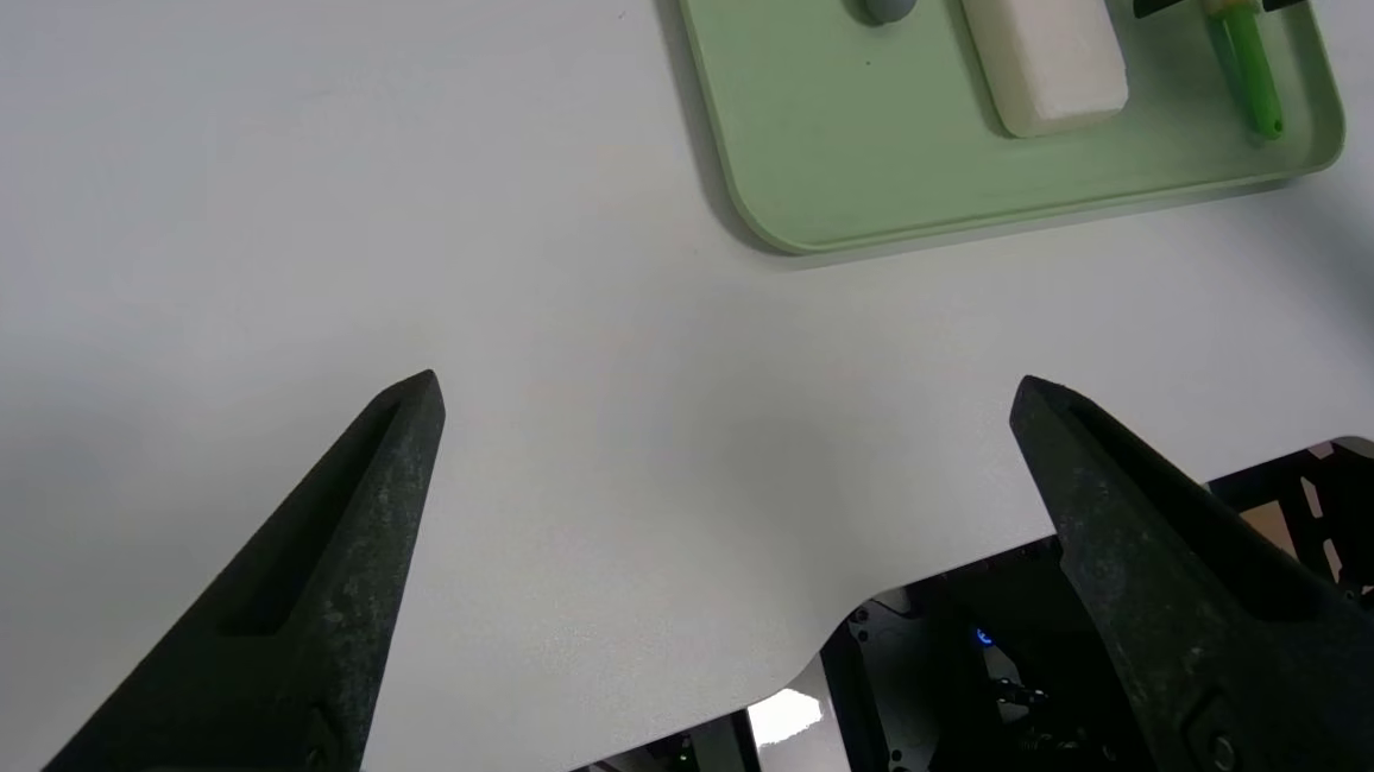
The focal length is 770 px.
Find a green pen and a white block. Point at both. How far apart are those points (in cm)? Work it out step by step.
Green pen: at (1256, 80), depth ≈ 40.7 cm
White block: at (1045, 36), depth ≈ 34.3 cm
Offset across the image ≈ 14.6 cm
Depth offset = 40.7 - 34.3 = 6.4 cm
Distance = √(offset across the image² + depth offset²) = √(14.6² + 6.4²) = 15.9 cm
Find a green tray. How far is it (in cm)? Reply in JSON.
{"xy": [870, 157], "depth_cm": 33.9}
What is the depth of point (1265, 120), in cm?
40.7
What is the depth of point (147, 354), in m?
0.25
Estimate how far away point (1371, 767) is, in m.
0.07
